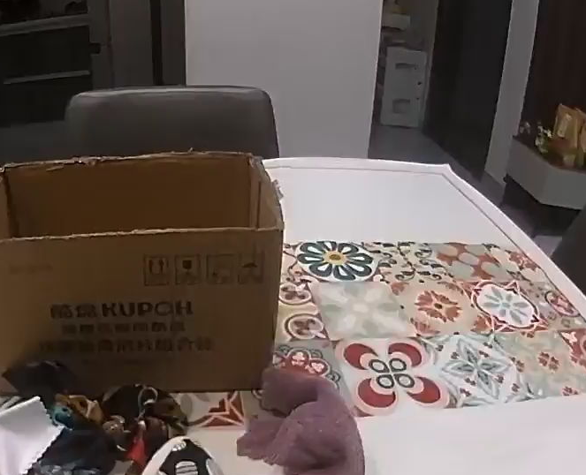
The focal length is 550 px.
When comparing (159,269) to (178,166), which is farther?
(178,166)

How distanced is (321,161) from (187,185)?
0.495 meters

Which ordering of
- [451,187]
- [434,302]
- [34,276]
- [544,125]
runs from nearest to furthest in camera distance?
1. [34,276]
2. [434,302]
3. [451,187]
4. [544,125]

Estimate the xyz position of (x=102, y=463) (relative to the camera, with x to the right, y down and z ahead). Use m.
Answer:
(-0.130, 0.153, 0.333)

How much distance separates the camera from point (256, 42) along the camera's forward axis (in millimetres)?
1624

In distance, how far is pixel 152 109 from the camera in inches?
36.70

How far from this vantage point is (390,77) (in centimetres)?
386.5

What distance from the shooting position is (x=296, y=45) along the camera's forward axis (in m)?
1.649

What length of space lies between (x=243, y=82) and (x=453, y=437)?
4.738 ft

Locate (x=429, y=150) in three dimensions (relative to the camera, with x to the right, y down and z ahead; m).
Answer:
(0.940, -0.623, 3.671)

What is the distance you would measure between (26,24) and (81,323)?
11.379 ft

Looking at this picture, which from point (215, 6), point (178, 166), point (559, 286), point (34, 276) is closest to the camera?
point (34, 276)

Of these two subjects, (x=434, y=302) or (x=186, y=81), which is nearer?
(x=434, y=302)

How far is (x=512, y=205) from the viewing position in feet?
9.392

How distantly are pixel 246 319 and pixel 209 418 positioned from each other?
0.288 ft

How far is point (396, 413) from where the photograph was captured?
437 mm

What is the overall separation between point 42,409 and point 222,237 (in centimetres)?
16.9

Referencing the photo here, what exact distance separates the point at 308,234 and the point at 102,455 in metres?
0.430

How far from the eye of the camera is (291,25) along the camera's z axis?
161.4 cm

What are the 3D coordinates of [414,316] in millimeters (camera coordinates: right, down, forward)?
(129, 80, 567)

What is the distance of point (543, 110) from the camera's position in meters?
2.695

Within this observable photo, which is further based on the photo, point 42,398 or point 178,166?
point 178,166

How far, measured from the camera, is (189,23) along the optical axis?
1.555 metres
